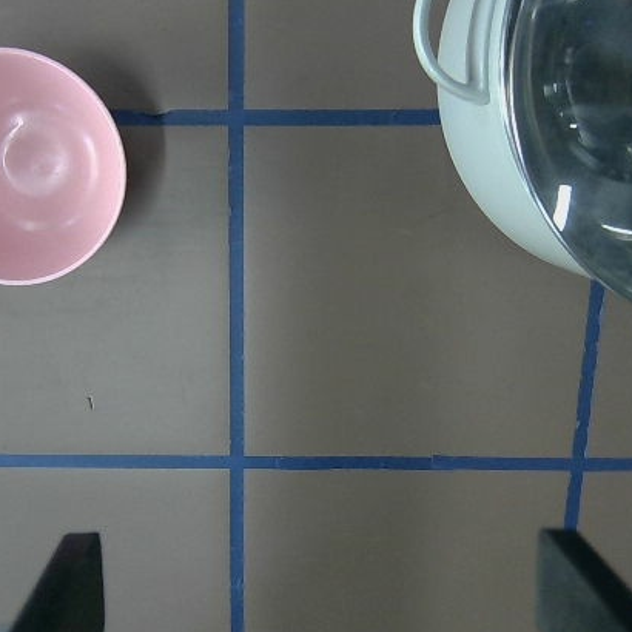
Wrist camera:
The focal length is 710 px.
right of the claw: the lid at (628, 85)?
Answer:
Yep
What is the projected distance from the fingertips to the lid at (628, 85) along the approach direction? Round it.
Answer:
26 centimeters
